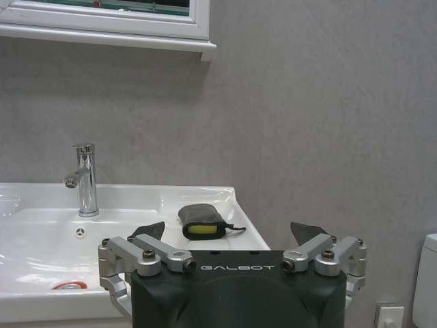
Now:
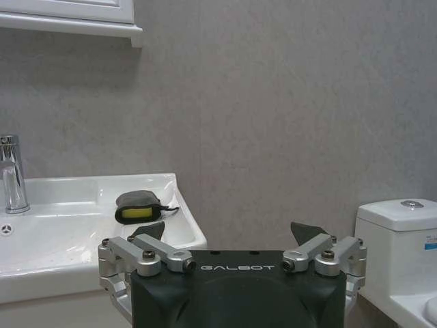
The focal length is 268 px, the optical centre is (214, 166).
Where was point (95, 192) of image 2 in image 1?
[157, 201]
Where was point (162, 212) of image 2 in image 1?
[227, 229]
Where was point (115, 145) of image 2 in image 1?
[178, 156]
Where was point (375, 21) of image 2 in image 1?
out of view
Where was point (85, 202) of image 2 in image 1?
[148, 210]
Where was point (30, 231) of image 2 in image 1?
[100, 236]
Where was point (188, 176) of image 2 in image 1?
[246, 190]
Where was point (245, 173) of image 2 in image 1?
[304, 190]
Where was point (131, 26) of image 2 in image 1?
[205, 43]
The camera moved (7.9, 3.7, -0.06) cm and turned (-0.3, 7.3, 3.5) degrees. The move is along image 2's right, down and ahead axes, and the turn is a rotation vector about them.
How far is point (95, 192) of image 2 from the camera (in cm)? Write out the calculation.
In image 1: (157, 201)
Lens distortion: small
Without the rotation = (157, 201) rotated by (0.3, -7.3, -3.5) degrees = (123, 205)
Shift in x = 123 − 95 = 28 px
Pixels from centre = 123 − 214 = -91 px
Depth = (focal length × move right − pixels from centre × move ahead) ÷ shift = (268 × 7.9 − (-91) × (-0.06)) ÷ 28 = (2117.2 − 5.46) ÷ 28 = 2111.74 ÷ 28 = 75.4 cm
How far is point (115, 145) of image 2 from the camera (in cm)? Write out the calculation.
In image 1: (178, 156)
Lens distortion: small
Without the rotation = (178, 156) rotated by (0.3, -7.3, -3.5) degrees = (142, 158)
Shift in x = 142 − 115 = 27 px
Pixels from centre = 142 − 214 = -72 px
Depth = (focal length × move right − pixels from centre × move ahead) ÷ shift = (268 × 7.9 − (-72) × (-0.06)) ÷ 27 = (2117.2 − 4.32) ÷ 27 = 2112.88 ÷ 27 = 78.3 cm
